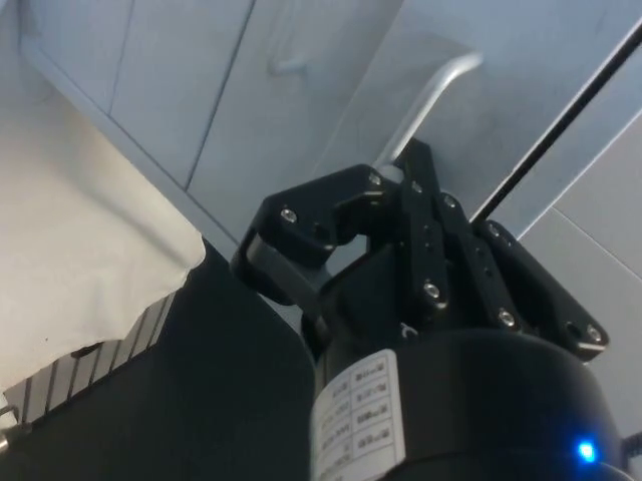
What's the distance to the spot at (x=334, y=103) from the camera position? -> 29.3 centimeters
Estimate how far from the lens the spot at (x=67, y=136) is. -> 53.2 centimeters
For the spot at (x=413, y=154) and the spot at (x=260, y=311), which is farther from the camera? -> the spot at (x=260, y=311)
From where the camera stands, is the handle near (x=425, y=100) or the spot at (x=350, y=114) closer? -> the handle near (x=425, y=100)
Who's farther from the camera here, the spot at (x=174, y=421) or the spot at (x=383, y=109)? -> the spot at (x=174, y=421)
